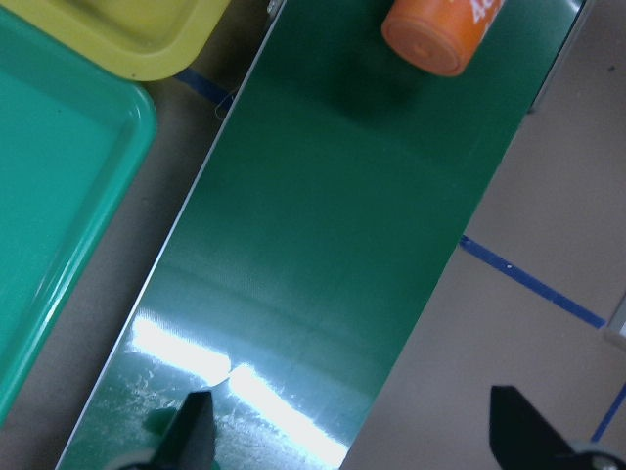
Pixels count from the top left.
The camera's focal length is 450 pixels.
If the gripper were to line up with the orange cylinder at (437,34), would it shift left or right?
Right.
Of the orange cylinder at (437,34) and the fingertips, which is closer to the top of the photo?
The orange cylinder at (437,34).
